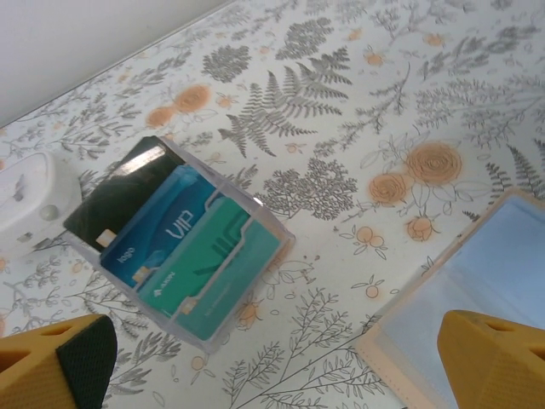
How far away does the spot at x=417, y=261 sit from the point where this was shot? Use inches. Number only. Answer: 9
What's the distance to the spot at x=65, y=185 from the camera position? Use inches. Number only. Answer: 12
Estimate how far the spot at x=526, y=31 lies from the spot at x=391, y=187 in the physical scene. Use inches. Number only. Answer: 8
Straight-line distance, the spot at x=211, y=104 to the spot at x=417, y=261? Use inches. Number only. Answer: 10
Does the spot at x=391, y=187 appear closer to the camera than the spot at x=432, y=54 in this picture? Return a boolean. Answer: True
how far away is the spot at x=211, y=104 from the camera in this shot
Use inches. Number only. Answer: 14
